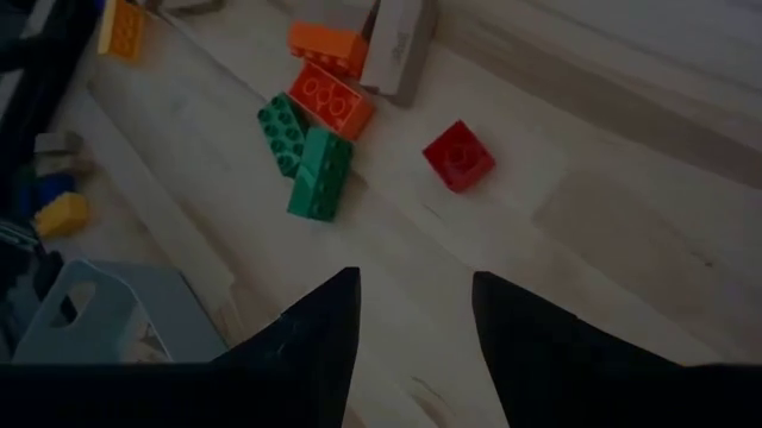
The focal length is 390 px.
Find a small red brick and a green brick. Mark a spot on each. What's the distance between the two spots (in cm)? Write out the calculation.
Small red brick: pixel (461, 161), depth ≈ 23.5 cm
Green brick: pixel (283, 124), depth ≈ 30.7 cm
Gap in the image plane ≈ 13.2 cm
Depth gap = 30.7 − 23.5 = 7.2 cm
Straight-line distance = √(gap in the image plane² + depth gap²) = √(13.2² + 7.2²) = 15.0 cm
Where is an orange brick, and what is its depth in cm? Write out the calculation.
Location: (337, 105)
Opposite edges: (319, 119), (342, 83)
Apparent span = √((342 − 319)² + (119 − 83)²) = 43 px
Real span ≈ 3.2 cm
Distance from the camera = focal length × real span / apparent span = 390 × 3.2 / 43 = 29.0 cm
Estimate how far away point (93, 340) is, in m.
0.373
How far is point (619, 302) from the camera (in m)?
0.210
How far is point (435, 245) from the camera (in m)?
0.261
